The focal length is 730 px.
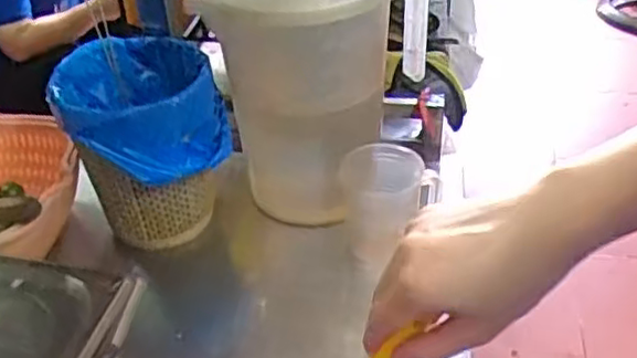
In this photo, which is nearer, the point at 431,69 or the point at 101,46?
the point at 101,46

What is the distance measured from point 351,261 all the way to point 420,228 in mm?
329

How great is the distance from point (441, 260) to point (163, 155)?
1.215 feet

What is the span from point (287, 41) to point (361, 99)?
0.099m

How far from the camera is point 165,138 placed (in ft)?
2.153

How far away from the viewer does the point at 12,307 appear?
21.63 inches

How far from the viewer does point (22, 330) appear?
531mm

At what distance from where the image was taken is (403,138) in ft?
2.884

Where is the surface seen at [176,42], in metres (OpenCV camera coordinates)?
(-0.138, -0.132, 0.704)

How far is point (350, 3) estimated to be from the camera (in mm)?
620

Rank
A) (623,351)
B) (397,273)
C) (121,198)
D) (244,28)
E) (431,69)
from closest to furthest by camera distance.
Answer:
(397,273)
(244,28)
(121,198)
(431,69)
(623,351)

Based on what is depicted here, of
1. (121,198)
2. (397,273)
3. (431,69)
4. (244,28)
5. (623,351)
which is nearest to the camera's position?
(397,273)

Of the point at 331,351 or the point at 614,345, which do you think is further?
the point at 614,345

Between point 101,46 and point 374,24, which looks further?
point 101,46

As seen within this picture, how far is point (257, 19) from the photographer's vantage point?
23.94 inches

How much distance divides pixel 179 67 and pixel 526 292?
0.448m

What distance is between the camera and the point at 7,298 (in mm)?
556

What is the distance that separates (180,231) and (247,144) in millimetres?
111

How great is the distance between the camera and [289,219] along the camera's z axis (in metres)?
0.768

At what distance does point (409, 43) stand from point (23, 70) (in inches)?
59.56

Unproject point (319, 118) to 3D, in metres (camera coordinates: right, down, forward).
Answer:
(0.001, -0.057, 0.693)

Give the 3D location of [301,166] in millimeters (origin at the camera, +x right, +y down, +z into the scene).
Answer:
(-17, -13, 732)

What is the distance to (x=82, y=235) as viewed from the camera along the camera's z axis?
31.16 inches
